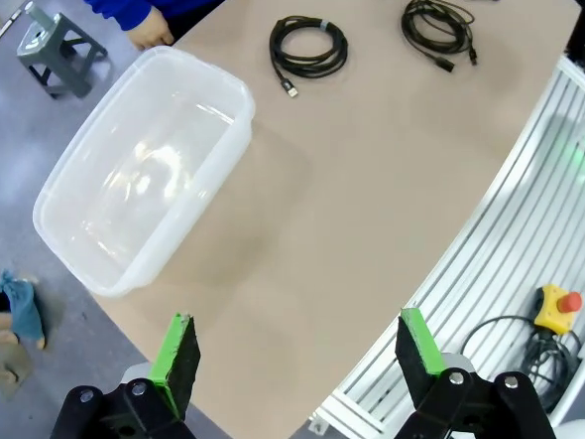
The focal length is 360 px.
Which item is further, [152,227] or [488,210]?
[488,210]

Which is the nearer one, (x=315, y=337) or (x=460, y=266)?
(x=315, y=337)

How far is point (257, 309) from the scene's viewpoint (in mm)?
494

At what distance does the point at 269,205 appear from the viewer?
0.525m

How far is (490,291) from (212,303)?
1.664 ft

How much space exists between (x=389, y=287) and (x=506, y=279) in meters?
0.310

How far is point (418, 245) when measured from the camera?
493 mm

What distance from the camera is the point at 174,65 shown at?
48.4 centimetres

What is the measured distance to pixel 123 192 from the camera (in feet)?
1.773

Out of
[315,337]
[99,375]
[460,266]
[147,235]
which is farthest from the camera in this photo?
[99,375]

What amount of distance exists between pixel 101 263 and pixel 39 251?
143.6 centimetres

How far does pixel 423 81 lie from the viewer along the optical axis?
1.800ft

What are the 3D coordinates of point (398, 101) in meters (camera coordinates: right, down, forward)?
(0.170, -0.191, 0.544)

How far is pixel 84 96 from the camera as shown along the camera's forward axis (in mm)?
1676

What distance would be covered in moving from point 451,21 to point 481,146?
265mm

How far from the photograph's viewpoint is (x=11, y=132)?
1.693 meters

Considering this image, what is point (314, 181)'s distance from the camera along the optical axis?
1.728 feet

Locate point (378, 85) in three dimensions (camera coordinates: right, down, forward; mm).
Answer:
(140, -220, 553)

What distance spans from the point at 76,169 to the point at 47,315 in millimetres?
1397

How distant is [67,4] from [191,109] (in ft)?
7.934

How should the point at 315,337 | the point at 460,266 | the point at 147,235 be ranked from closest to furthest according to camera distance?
the point at 315,337
the point at 147,235
the point at 460,266

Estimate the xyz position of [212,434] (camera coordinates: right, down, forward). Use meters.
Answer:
(-0.329, 0.875, 1.262)

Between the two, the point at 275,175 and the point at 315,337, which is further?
the point at 275,175
